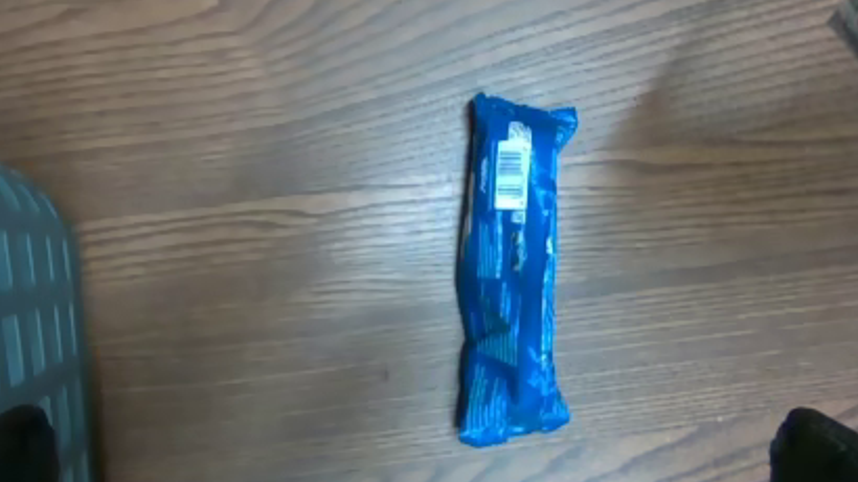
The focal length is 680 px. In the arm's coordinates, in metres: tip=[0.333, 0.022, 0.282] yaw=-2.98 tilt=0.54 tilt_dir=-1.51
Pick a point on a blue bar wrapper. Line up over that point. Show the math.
Blue bar wrapper: at (511, 403)
Where the gripper would land: (370, 306)
Offset right in the picture ≈ 0.077 m
Offset up in the picture ≈ -0.050 m
Picture right, in the arm's axes = (cos(yaw), sin(yaw)) = (cos(-2.98), sin(-2.98)) = (-0.987, -0.161)
Picture up, in the arm's axes = (-sin(yaw), cos(yaw)) = (0.161, -0.987)
Move = offset right · picture right + offset up · picture up = 0.077 · (-0.987, -0.161) + (-0.050) · (0.161, -0.987) = (-0.084, 0.037) m
New position = tip + move = (0.333, 0.022) + (-0.084, 0.037) = (0.249, 0.059) m
Distance to move = √((-0.084)² + 0.037²) = 0.092 m
Lined up to begin with (within 0.02 m)? 0.092 ≥ 0.02, so no
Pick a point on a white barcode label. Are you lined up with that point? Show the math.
White barcode label: at (511, 149)
Where the gripper would land: (370, 306)
Offset right in the picture ≈ 0.075 m
Offset up in the picture ≈ 0.087 m
Picture right, in the arm's axes = (cos(yaw), sin(yaw)) = (cos(-2.98), sin(-2.98)) = (-0.987, -0.161)
Picture up, in the arm's axes = (-sin(yaw), cos(yaw)) = (0.161, -0.987)
Move = offset right · picture right + offset up · picture up = 0.075 · (-0.987, -0.161) + 0.087 · (0.161, -0.987) = (-0.060, -0.098) m
New position = tip + move = (0.333, 0.022) + (-0.060, -0.098) = (0.273, -0.076) m
Distance to move = √((-0.060)² + (-0.098)²) = 0.115 m
Lined up (within 0.02 m)? 0.115 ≥ 0.02, so no
